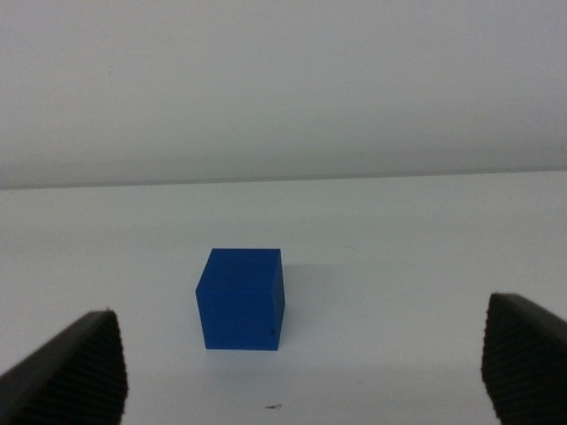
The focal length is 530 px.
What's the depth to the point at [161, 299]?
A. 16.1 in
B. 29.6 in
A. 16.1 in
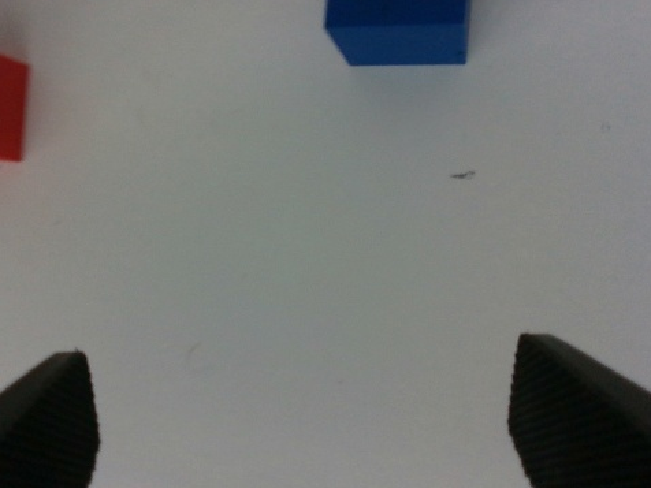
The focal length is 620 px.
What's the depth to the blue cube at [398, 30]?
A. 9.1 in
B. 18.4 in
A. 9.1 in
